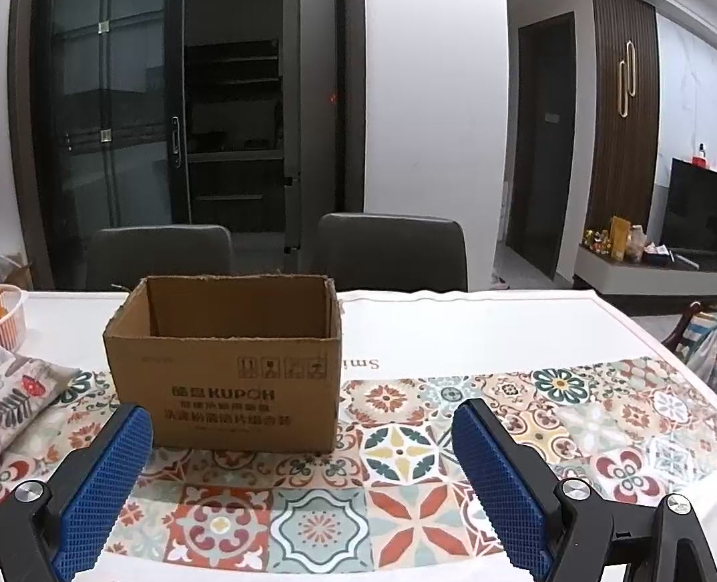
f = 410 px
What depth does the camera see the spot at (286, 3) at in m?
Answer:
1.44m
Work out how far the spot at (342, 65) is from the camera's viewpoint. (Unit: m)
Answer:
1.45m
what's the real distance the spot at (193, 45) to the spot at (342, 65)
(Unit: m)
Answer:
2.23m
